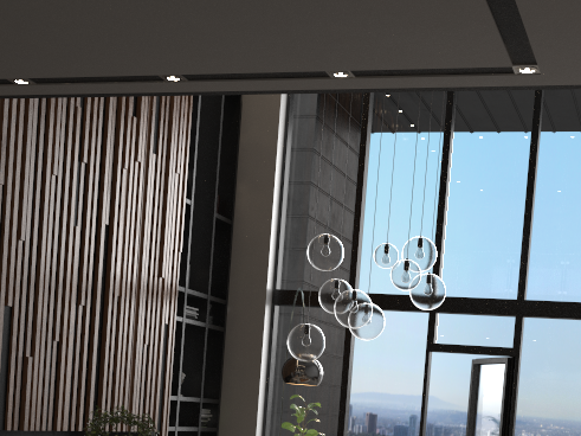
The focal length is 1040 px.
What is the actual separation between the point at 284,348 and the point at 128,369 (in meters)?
2.61

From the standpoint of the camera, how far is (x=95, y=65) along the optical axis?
4548mm

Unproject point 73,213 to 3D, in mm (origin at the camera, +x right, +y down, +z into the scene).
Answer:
(-1582, -13, 7882)

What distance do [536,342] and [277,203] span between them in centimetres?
303

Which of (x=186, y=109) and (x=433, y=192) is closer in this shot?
(x=186, y=109)

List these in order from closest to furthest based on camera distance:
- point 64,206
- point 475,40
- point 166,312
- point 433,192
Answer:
1. point 475,40
2. point 64,206
3. point 166,312
4. point 433,192

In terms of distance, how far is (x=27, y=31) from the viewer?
422 centimetres

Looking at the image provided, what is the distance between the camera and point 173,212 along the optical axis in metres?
9.39

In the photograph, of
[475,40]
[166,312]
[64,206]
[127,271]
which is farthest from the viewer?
[166,312]

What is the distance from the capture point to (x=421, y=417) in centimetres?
1009

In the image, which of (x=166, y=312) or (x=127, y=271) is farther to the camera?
(x=166, y=312)

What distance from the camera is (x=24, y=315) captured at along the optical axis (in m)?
7.28

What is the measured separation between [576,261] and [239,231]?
3419 millimetres

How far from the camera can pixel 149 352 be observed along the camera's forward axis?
8.93 metres

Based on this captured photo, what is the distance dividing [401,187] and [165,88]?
6.21 meters

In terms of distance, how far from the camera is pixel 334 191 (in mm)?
10988

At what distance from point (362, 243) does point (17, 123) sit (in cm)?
438

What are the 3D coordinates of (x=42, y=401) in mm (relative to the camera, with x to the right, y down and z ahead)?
(-1794, 1299, 7455)

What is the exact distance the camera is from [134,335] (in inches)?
343

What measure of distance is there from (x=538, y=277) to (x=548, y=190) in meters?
0.84

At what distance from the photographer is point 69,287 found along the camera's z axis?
779 centimetres

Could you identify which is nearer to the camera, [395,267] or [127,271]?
[395,267]

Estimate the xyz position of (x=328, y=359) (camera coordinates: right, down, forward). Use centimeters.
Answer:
(38, 143, 1066)
